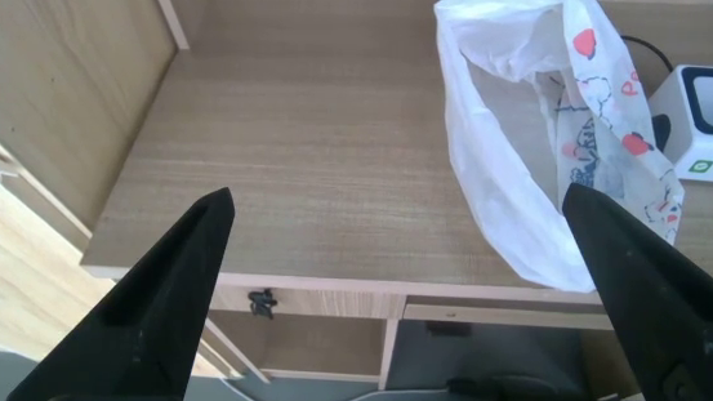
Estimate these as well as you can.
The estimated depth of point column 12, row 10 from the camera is 354 mm.
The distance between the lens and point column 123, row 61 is 494 mm.
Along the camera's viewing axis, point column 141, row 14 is 522 mm out.
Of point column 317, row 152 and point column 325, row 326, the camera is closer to point column 317, row 152.
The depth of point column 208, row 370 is 909 mm.
